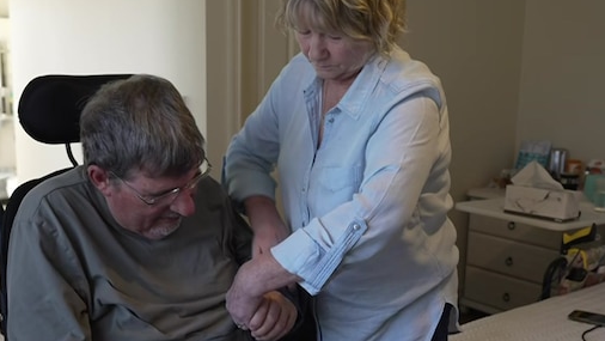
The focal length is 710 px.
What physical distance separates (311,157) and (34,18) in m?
3.05

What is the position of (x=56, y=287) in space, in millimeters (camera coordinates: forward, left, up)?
(1084, 390, -185)

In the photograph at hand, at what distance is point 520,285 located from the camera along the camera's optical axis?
3025 millimetres

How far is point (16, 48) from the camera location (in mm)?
4184

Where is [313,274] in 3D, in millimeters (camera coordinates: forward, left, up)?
(1054, -16, -155)

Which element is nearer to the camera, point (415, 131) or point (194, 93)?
point (415, 131)

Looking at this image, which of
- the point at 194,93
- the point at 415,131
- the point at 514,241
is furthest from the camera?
the point at 514,241

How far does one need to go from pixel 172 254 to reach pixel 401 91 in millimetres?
490

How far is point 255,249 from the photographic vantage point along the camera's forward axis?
129 cm

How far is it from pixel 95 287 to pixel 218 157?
4.78 ft

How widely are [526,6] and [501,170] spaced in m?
0.79

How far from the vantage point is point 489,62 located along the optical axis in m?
3.44

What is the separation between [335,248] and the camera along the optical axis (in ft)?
3.44

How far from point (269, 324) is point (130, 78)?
19.1 inches

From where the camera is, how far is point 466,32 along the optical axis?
331 centimetres

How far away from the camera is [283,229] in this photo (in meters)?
1.32

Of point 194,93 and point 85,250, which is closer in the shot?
point 85,250

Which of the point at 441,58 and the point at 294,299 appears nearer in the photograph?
the point at 294,299

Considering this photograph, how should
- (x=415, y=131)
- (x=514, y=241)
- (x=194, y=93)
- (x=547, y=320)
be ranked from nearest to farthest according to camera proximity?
(x=415, y=131), (x=547, y=320), (x=194, y=93), (x=514, y=241)

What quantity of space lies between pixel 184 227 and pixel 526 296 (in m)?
2.10

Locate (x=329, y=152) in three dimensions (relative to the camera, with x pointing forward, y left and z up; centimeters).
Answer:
(124, -5, 3)

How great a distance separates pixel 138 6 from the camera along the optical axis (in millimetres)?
2786

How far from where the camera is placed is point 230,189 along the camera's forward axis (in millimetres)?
1430
